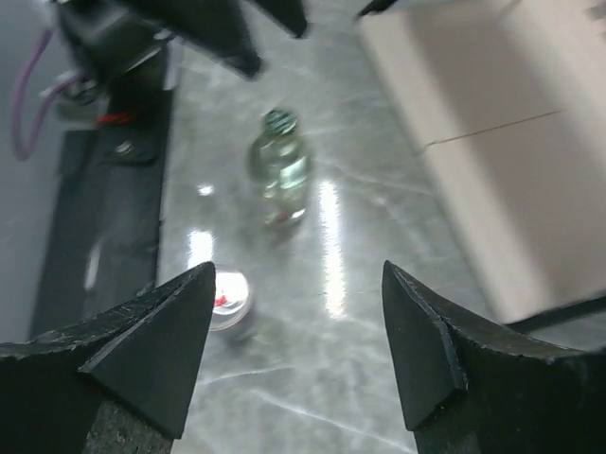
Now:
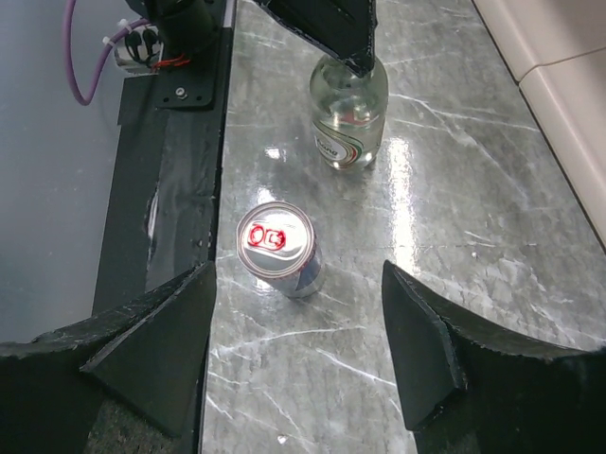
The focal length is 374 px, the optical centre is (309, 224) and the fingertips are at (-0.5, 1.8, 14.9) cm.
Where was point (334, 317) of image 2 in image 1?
[267, 359]
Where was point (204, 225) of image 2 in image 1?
[142, 275]
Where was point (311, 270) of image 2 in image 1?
[248, 321]
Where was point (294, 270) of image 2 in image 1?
[234, 322]
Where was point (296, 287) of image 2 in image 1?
[234, 335]
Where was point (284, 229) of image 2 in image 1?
[226, 285]
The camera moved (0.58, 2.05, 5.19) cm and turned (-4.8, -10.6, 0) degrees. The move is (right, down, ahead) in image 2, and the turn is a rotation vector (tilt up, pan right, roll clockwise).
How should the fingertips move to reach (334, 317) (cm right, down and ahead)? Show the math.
Same point in image 1: (267, 359)
Lens distortion: small
Corrected for the turn = (267, 359) rotated by (4.8, 10.6, 0) degrees = (337, 324)
Parallax in y = 324 - 317 = 7 px, too small to triangulate
Depth ~ 35.2 cm
Right of the camera = (x - centre x) * depth / focal length = (334 - 309) * 35.2 / 374 = 2.4 cm
Down from the camera = (y - centre y) * depth / focal length = (317 - 224) * 35.2 / 374 = 8.8 cm
Offset = (right, down, depth) - fingertips = (2.4, 8.8, 35.2) - (-0.5, 1.8, 14.9) = (2.9, 7.0, 20.3) cm
Between the fingers? no
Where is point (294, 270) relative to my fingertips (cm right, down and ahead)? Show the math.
Same point in image 1: (234, 322)
Lens distortion: small
Corrected for the turn = (234, 322) rotated by (4.8, 10.6, 0) degrees = (305, 288)
Parallax in y = 288 - 270 = 18 px
Pixels from centre = 288 - 224 = 64 px
Depth = (focal length * move down - pixels from centre * move ahead) / parallax = (374 * 2.05 - 64 * 5.19) / 18 = (766.7 - 332.16) / 18 = 434.54 / 18 = 24.1 cm
Right of the camera = (x - centre x) * depth / focal length = (294 - 309) * 24.1 / 374 = -1.0 cm
Down from the camera = (y - centre y) * depth / focal length = (270 - 224) * 24.1 / 374 = 3.0 cm
Offset = (right, down, depth) - fingertips = (-1.0, 3.0, 24.1) - (-0.5, 1.8, 14.9) = (-0.5, 1.2, 9.2) cm
Between the fingers? no
